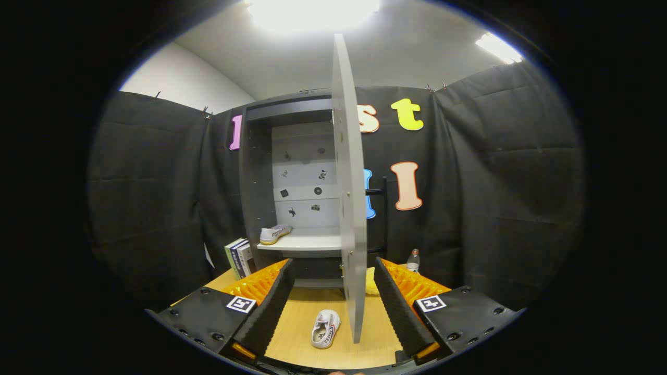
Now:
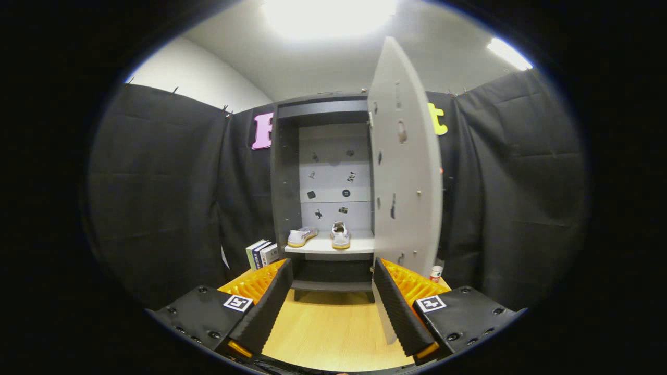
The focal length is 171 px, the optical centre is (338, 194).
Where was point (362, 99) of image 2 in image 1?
[329, 98]
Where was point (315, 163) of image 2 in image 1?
[287, 162]
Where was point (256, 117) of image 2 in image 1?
[234, 118]
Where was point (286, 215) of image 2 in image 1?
[258, 214]
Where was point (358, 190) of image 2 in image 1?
[329, 187]
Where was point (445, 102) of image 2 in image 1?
[423, 98]
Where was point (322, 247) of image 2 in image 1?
[294, 244]
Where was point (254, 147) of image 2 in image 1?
[232, 147]
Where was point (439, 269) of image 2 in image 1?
[414, 265]
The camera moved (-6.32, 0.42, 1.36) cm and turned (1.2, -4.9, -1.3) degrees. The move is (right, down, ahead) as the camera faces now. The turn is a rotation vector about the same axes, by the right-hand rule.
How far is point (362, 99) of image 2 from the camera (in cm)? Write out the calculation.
Same point in image 1: (329, 98)
Lens distortion: too large to triangulate
Estimated depth ≈ 47.9 cm
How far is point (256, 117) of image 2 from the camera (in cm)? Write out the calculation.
Same point in image 1: (234, 118)
Lens distortion: too large to triangulate
Estimated depth ≈ 96.0 cm
